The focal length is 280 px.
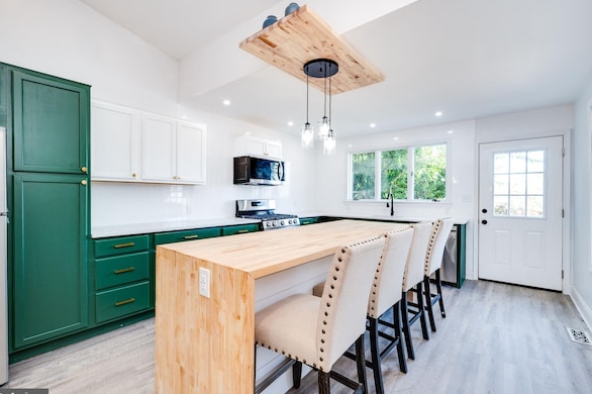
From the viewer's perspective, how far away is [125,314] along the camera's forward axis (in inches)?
103

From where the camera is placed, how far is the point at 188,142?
3413 millimetres

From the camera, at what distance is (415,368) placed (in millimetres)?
1969

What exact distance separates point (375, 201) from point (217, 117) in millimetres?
2989

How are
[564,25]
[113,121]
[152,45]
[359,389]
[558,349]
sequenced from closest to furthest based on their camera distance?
[359,389] < [564,25] < [558,349] < [113,121] < [152,45]

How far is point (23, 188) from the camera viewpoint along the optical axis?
207 centimetres

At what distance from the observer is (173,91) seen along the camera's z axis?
3.56 m

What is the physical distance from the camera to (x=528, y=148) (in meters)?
3.67

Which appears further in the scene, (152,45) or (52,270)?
(152,45)

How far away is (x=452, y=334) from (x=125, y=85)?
4.15 m

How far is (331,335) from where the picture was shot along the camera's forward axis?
1.16 meters

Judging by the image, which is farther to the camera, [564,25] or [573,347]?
[573,347]

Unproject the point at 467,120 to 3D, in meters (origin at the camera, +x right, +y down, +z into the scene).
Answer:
(2.56, -1.14, 4.10)

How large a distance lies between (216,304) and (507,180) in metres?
4.26

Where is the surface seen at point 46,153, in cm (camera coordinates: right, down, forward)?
(-190, -34, 217)

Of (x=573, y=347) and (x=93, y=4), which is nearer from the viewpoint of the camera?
(x=573, y=347)

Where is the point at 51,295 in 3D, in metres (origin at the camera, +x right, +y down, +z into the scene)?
(-1.90, 0.76, 2.21)

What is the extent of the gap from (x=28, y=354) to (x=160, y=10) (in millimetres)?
3162

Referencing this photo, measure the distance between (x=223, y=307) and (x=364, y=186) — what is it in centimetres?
437

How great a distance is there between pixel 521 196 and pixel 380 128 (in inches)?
87.2

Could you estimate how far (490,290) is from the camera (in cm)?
358

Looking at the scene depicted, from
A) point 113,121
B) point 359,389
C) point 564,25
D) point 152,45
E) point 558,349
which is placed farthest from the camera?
point 152,45

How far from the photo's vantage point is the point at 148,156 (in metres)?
3.03
